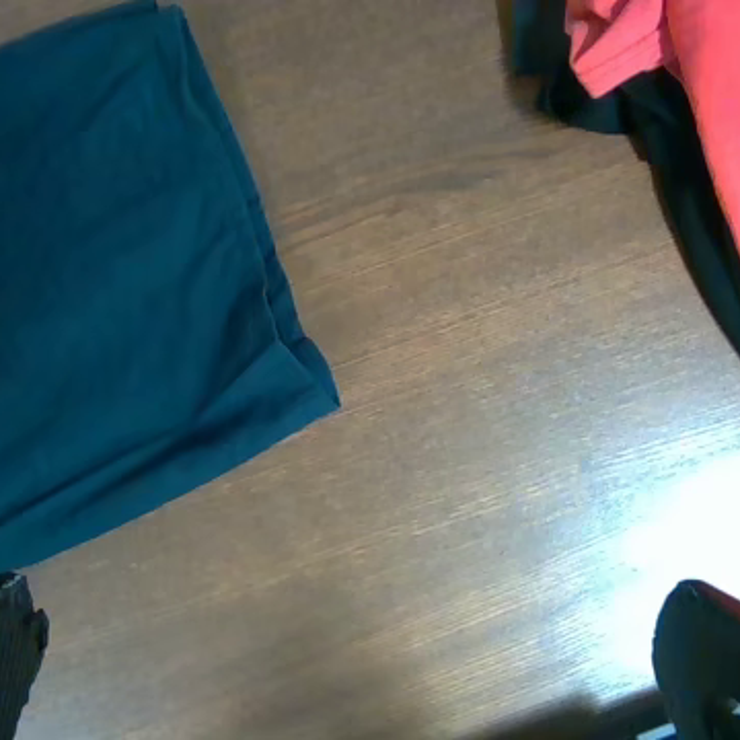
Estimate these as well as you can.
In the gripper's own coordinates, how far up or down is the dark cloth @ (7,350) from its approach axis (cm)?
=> Move 8.1 centimeters down.
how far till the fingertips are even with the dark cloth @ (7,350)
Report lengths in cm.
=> Looks like 28.5 centimeters.
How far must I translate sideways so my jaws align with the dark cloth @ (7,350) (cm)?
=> 20.0 centimeters to the left.
